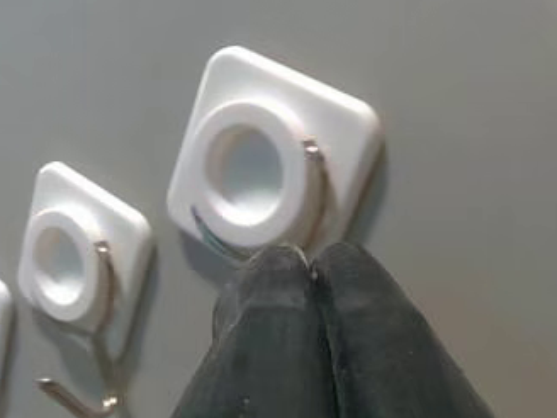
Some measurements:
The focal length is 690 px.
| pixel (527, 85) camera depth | 10.6 centimetres. |
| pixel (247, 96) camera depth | 12.9 centimetres. |
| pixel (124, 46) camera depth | 15.1 centimetres. |
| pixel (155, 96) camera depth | 14.7 centimetres. |
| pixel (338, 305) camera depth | 8.0 centimetres. |
